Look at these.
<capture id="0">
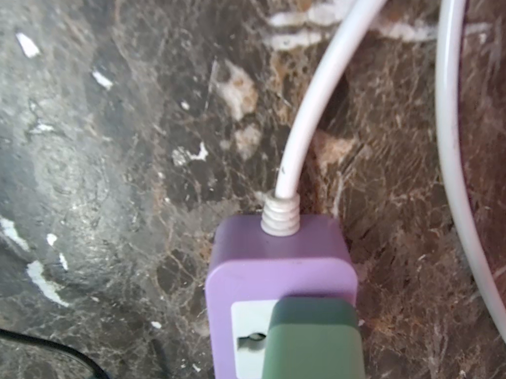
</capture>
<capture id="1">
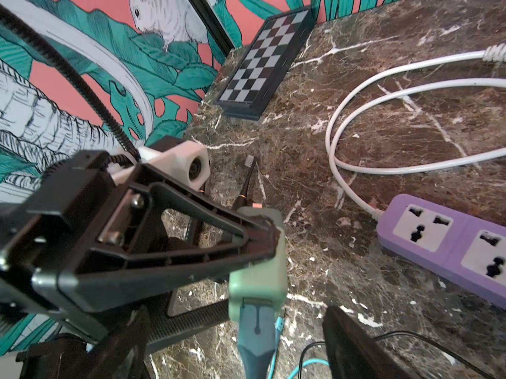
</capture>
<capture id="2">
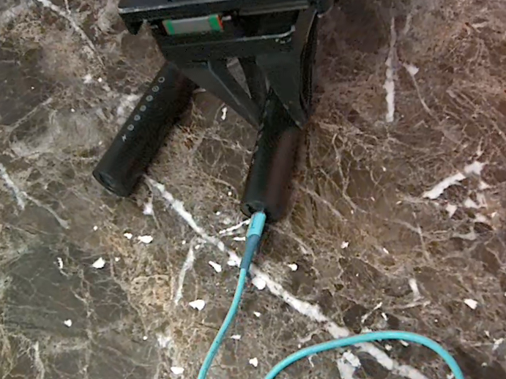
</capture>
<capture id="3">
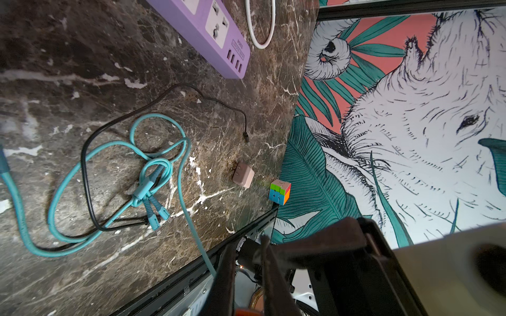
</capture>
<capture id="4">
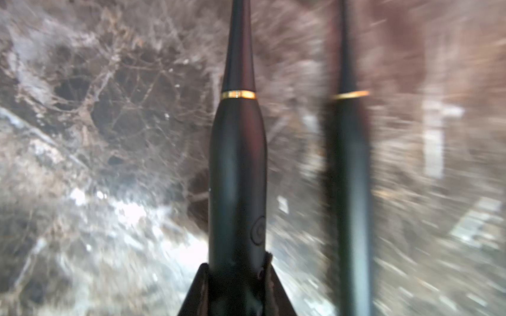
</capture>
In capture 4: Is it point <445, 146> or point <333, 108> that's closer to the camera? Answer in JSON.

{"answer": "point <333, 108>"}

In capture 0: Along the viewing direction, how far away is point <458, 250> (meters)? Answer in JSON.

{"answer_m": 0.129}

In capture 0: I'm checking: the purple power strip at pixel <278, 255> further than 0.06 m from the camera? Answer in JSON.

{"answer": true}

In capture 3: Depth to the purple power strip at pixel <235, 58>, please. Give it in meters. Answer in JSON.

{"answer_m": 0.250}

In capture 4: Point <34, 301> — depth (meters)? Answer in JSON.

{"answer_m": 0.100}

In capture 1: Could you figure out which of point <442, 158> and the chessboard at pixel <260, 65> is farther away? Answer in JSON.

{"answer": "chessboard at pixel <260, 65>"}

